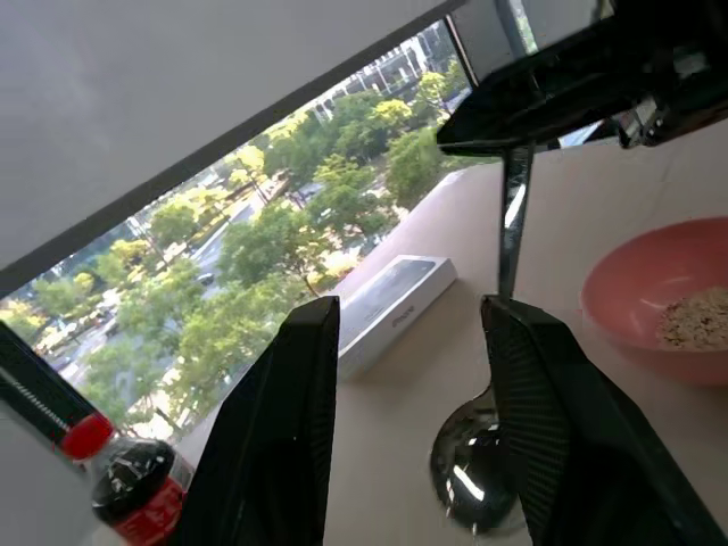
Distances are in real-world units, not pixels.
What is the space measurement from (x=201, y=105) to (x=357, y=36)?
0.290 meters

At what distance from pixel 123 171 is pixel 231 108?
0.167m

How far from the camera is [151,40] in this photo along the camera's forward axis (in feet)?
1.899

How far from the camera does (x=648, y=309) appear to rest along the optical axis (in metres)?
0.301

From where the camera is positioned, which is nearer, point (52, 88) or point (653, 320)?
point (653, 320)

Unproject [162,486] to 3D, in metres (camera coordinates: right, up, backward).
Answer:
(-0.129, -0.129, -0.277)

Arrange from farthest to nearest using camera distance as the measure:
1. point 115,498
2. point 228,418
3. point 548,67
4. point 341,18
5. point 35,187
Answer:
point 341,18, point 35,187, point 115,498, point 548,67, point 228,418

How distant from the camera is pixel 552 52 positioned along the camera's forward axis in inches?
5.97

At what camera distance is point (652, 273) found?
313mm

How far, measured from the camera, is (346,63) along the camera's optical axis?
75.4cm

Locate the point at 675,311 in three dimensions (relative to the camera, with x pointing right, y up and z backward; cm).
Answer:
(19.1, -2.5, -30.0)

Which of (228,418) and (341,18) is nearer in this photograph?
(228,418)

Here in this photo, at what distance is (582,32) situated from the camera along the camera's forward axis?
15.1cm

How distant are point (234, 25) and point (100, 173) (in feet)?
0.880

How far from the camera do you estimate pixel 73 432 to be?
0.899ft

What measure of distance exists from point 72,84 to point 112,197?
13.6 cm

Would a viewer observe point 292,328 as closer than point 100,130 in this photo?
Yes

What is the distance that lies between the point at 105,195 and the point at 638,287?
1.924ft

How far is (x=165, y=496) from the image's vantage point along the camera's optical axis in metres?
0.276

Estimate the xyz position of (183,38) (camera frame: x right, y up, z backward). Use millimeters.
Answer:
(-249, 305, -598)

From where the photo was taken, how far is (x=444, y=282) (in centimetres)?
48.5

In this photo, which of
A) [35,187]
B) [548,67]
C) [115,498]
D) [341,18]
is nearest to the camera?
[548,67]

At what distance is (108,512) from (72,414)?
381 mm
